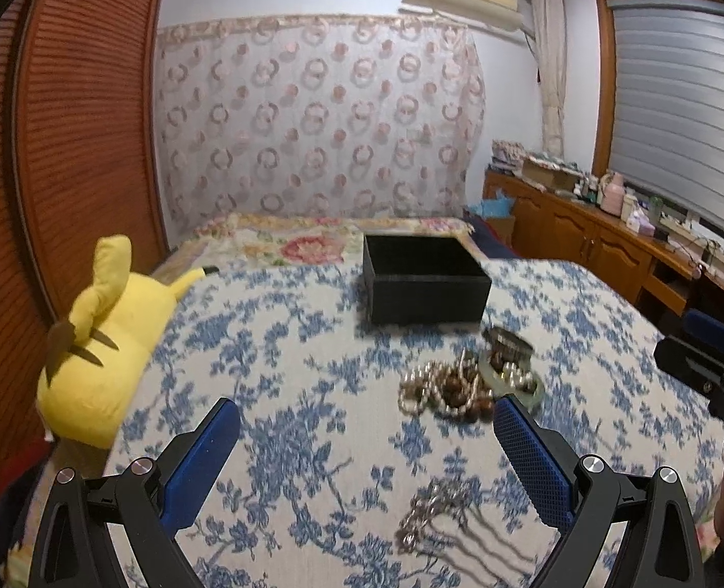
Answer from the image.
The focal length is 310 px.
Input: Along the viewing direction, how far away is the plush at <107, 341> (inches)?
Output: 16.3
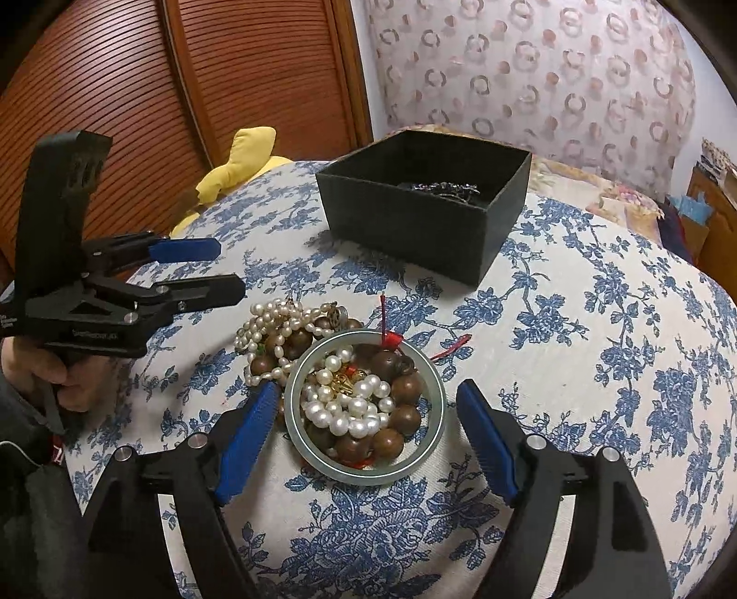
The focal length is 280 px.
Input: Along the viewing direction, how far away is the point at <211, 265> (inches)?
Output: 9.4
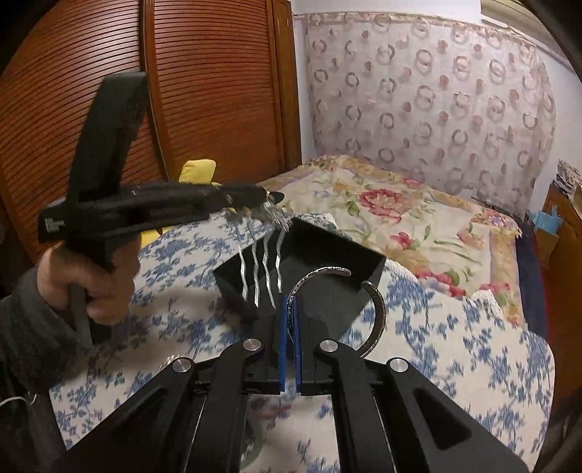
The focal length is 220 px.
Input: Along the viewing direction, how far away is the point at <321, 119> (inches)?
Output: 76.4
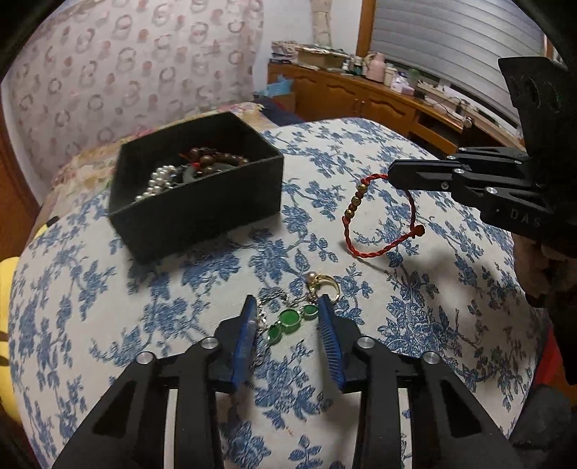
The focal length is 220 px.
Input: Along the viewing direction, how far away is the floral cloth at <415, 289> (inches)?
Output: 6.0
